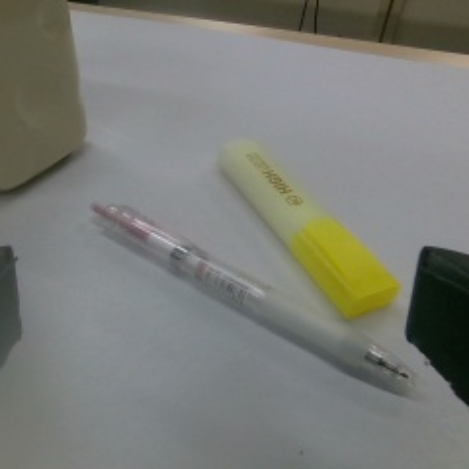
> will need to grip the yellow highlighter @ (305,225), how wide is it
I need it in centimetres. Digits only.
2.3
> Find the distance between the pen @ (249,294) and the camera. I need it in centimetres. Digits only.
16.1
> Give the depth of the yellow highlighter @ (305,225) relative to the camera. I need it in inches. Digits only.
7.1
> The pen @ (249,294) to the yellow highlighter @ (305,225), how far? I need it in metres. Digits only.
0.042
